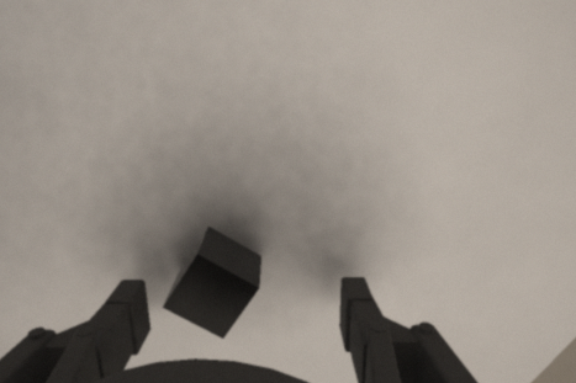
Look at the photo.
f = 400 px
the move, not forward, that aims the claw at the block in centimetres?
left 0.9 centimetres, then up 1.7 centimetres
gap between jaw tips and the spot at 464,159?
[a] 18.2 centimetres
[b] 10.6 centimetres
[b] 10.6 centimetres
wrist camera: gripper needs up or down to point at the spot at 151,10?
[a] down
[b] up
[b] up
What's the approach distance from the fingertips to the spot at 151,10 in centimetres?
1.0 centimetres
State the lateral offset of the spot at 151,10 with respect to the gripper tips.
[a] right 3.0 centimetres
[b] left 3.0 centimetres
[b] left 3.0 centimetres
